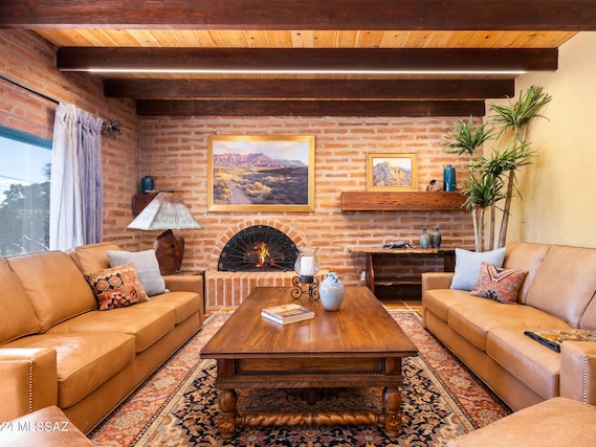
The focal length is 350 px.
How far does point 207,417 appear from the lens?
192cm

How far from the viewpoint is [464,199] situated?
443cm

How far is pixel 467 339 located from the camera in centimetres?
234

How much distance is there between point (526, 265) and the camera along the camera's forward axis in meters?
2.76

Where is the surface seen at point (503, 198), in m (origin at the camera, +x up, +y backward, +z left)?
(0.28, -3.74, -2.27)

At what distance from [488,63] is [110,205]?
14.2 feet

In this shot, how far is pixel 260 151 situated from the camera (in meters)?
4.80

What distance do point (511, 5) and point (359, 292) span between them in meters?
2.39

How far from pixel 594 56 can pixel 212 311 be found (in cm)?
442

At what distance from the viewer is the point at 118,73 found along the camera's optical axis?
3889mm

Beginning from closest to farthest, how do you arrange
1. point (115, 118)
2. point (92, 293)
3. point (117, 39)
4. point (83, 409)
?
point (83, 409) < point (92, 293) < point (117, 39) < point (115, 118)

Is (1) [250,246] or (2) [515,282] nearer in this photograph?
(2) [515,282]

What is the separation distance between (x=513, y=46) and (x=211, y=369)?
389 cm

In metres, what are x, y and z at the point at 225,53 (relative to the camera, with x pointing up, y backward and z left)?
(1.59, -3.28, 0.67)

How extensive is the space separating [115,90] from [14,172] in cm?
156

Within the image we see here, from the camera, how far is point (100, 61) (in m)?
3.29

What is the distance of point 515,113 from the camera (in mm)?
3487

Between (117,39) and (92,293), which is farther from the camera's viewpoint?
(117,39)

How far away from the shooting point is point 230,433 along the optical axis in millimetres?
1707

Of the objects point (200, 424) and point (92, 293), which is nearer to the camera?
point (200, 424)

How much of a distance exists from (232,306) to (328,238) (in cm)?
157

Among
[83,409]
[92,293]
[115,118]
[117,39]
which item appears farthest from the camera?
[115,118]

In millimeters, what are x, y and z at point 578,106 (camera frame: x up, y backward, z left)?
(1020, -2914, -2443)
